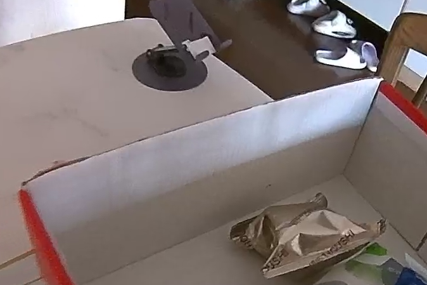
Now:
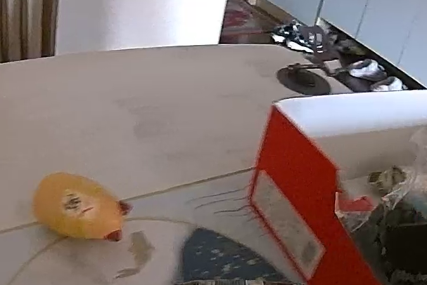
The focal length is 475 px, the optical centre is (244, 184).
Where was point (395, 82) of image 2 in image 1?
[339, 17]
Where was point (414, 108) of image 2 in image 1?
[292, 124]
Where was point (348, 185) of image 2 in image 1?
[200, 246]
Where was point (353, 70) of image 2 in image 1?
[292, 6]
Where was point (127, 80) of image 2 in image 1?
out of view
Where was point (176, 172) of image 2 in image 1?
out of view
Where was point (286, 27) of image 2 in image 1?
out of view
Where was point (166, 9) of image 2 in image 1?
out of view
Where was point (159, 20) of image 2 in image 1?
out of view
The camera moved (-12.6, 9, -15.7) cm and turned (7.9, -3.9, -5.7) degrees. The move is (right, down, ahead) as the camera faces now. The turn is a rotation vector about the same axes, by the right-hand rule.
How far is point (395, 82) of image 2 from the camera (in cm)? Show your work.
In image 1: (339, 17)
Lens distortion: too large to triangulate
Estimated depth ≈ 243.5 cm
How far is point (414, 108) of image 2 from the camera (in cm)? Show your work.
In image 1: (292, 124)
Lens distortion: too large to triangulate
Estimated depth ≈ 48.7 cm
